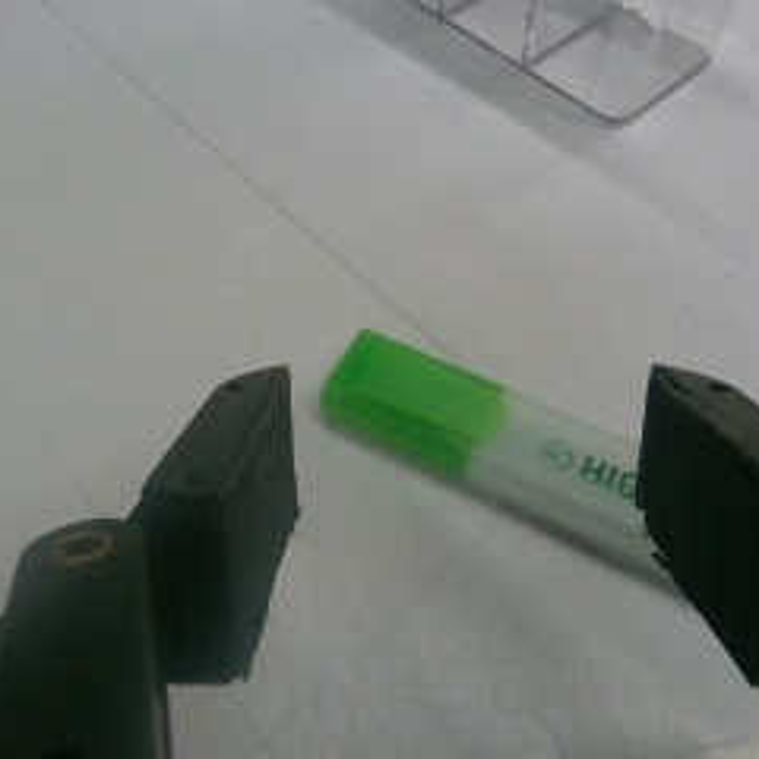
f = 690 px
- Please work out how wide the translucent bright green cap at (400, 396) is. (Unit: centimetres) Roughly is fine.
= 2
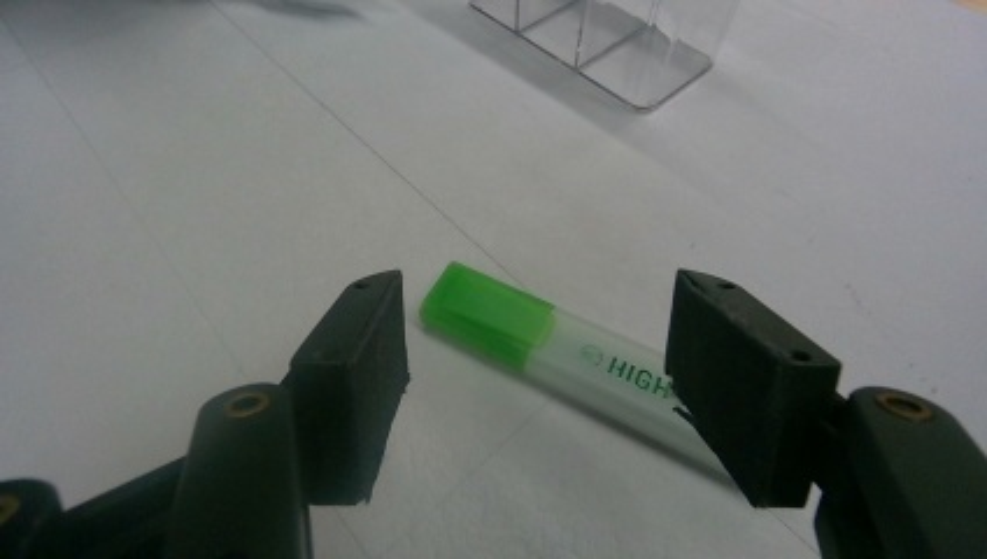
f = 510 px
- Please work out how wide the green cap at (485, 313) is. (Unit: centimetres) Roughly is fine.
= 2
